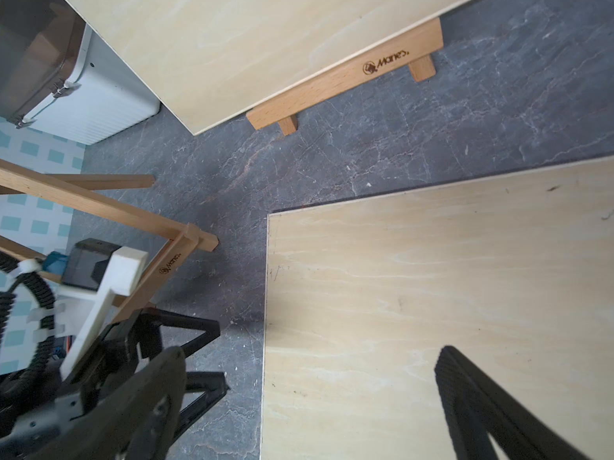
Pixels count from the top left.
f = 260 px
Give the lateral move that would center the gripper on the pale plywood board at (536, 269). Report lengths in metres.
0.161 m to the right.

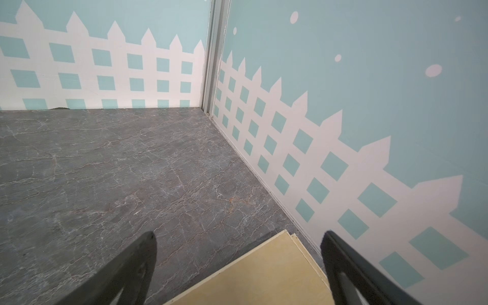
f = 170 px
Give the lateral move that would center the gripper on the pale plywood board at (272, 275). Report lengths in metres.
0.037 m to the right.

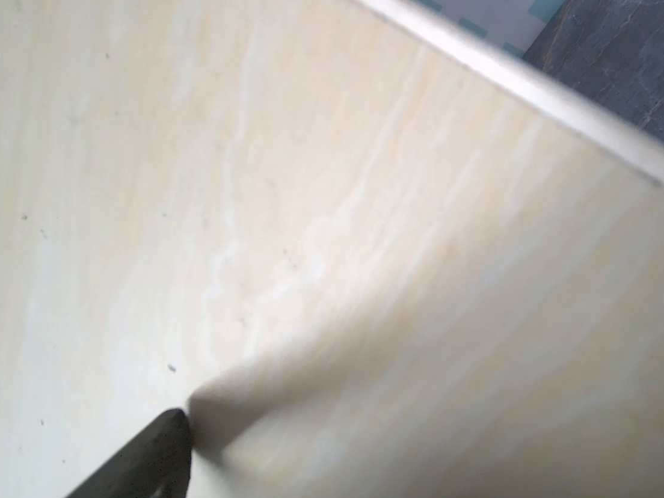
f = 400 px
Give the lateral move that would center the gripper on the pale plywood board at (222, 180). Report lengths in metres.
0.032 m to the left.

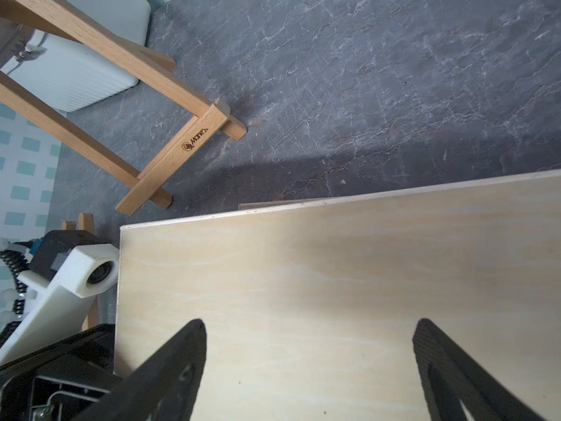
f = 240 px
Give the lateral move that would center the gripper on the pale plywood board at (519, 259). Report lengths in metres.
0.106 m to the right.

